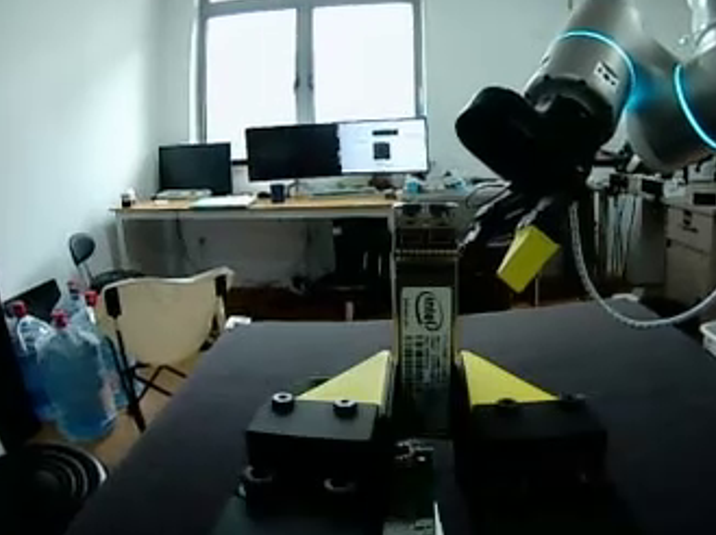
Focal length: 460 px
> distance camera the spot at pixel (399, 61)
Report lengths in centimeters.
292.7 centimeters.
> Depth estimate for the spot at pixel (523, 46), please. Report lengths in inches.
107.4 inches.
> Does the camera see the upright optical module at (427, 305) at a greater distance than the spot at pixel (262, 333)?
No.
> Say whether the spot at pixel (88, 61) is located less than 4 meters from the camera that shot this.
Yes.
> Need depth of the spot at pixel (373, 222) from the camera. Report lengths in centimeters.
252.2 centimeters.
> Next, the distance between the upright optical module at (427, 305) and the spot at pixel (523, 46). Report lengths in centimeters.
320.8 centimeters.
